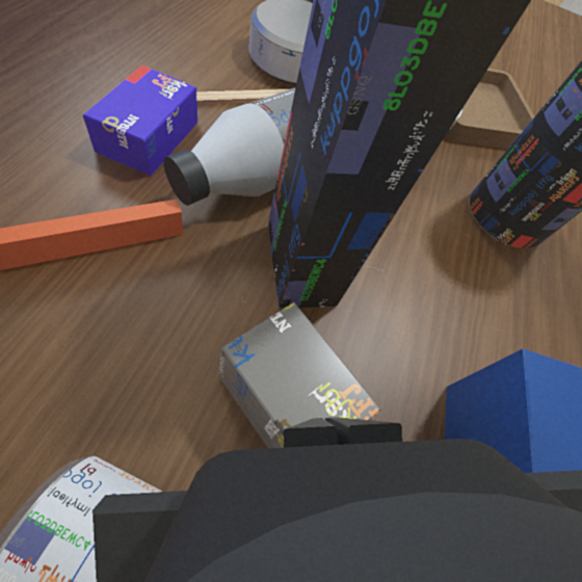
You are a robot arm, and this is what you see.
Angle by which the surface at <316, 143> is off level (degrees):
90
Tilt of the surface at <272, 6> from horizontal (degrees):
0
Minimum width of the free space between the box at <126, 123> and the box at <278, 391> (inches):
5.7
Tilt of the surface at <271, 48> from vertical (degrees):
1
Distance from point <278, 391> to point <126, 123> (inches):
7.7
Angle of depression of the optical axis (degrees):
59
